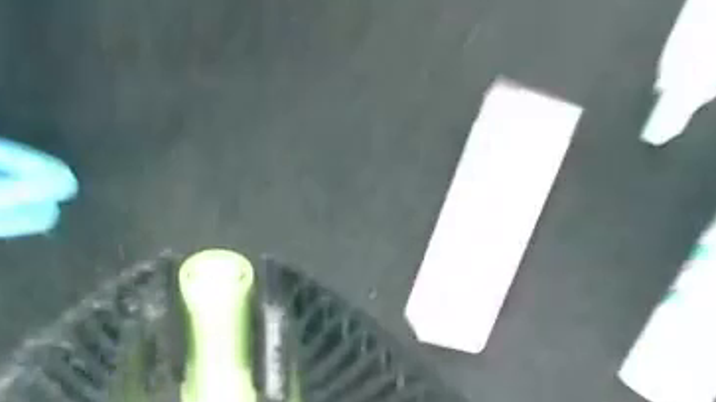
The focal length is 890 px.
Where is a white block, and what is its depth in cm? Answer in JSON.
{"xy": [494, 213], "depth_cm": 22.0}
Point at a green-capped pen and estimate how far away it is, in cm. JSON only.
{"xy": [217, 296], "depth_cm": 12.2}
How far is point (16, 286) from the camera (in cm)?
21.8
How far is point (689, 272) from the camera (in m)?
0.219
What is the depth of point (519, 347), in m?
0.230
